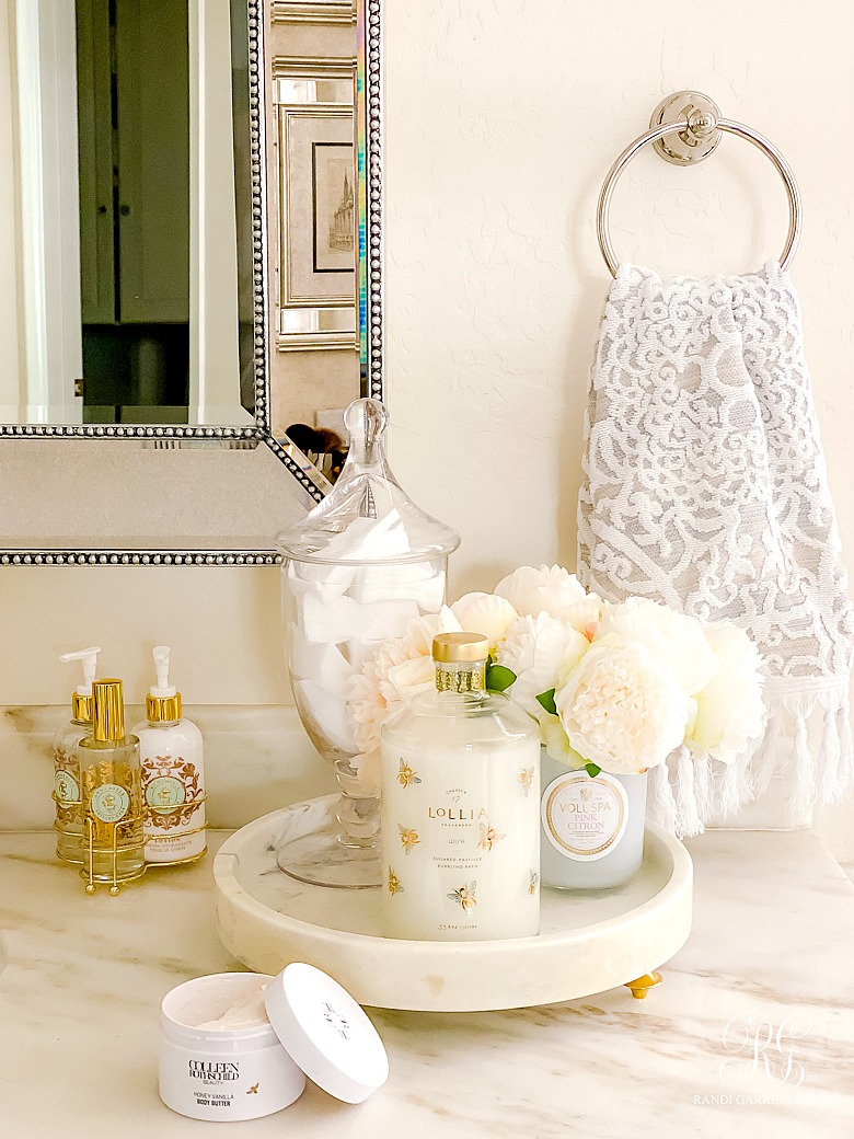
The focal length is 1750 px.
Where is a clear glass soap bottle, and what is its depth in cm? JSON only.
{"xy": [461, 806], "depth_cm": 103.5}
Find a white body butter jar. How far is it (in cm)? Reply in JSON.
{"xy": [264, 1044], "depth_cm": 98.1}
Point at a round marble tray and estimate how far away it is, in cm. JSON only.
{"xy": [446, 967], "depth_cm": 103.3}
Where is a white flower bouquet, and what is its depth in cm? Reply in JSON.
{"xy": [583, 676], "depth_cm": 107.7}
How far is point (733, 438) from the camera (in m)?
1.295
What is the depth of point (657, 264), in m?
1.366
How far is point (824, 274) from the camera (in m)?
1.364
